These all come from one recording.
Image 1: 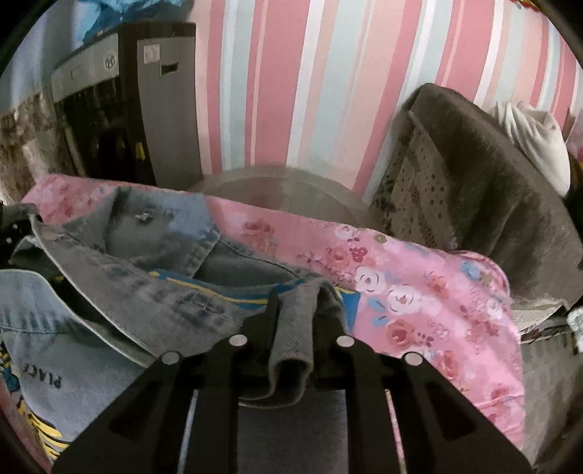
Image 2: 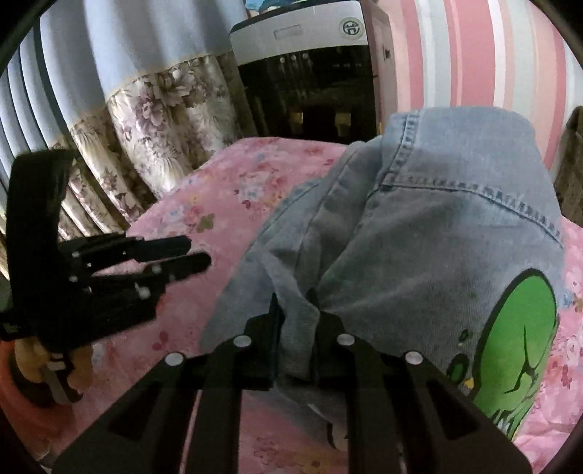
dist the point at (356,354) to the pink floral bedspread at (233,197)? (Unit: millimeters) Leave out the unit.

269

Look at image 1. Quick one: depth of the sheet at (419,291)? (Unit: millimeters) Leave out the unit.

207

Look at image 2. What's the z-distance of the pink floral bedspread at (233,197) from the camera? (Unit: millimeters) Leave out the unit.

299

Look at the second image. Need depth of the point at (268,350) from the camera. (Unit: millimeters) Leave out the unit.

80

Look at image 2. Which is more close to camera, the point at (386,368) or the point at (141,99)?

point at (386,368)

